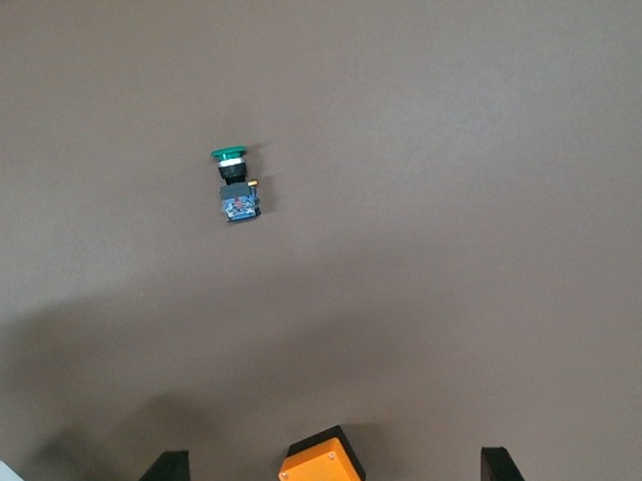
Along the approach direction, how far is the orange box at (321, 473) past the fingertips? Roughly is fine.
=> about 15 in
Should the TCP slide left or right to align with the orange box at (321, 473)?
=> left
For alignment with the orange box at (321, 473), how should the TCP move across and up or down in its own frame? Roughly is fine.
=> 2 in left, 8 in down
